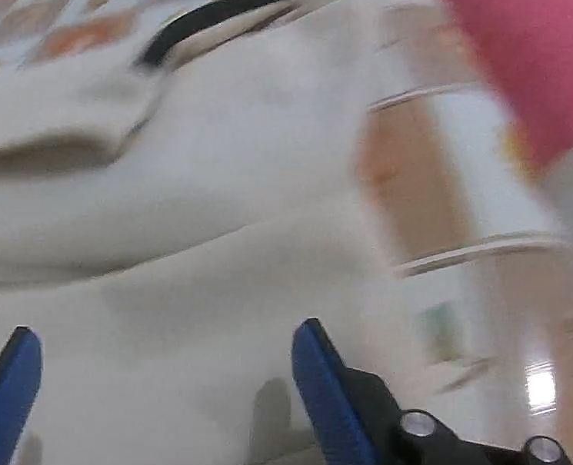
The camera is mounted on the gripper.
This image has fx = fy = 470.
Question: Which one is less deep in the scene, the spot at x=106, y=177 or the spot at x=138, y=14?
Answer: the spot at x=106, y=177

Question: Can you tell me whether the spot at x=388, y=394 or the spot at x=126, y=456 is closer to the camera?
Answer: the spot at x=388, y=394

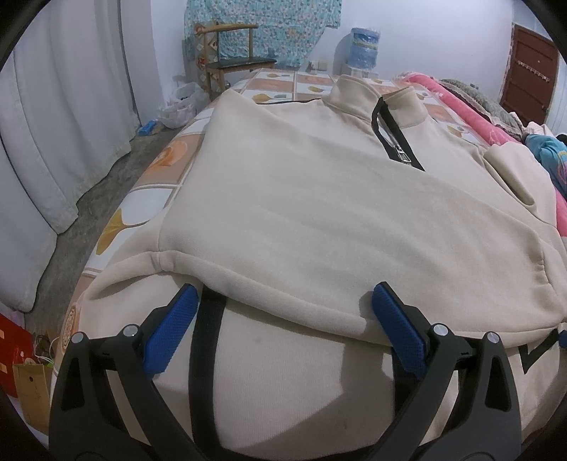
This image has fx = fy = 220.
Question: Which one is less deep in the scene, the spot at x=422, y=207 or the spot at x=316, y=341?
Answer: the spot at x=316, y=341

Question: Can you tell me whether the spot at x=374, y=299 or the spot at x=333, y=228 is closer to the camera?
Answer: the spot at x=374, y=299

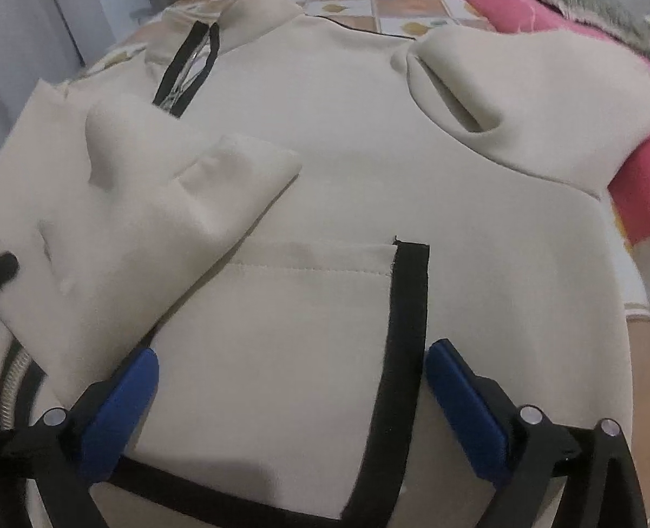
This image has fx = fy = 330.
Question: Which one is less deep in the scene, the spot at x=81, y=48 or the spot at x=182, y=329?
Answer: the spot at x=182, y=329

Question: Can you tell me whether the spot at x=44, y=32 or the spot at x=408, y=299 is closer to the camera?
Answer: the spot at x=408, y=299

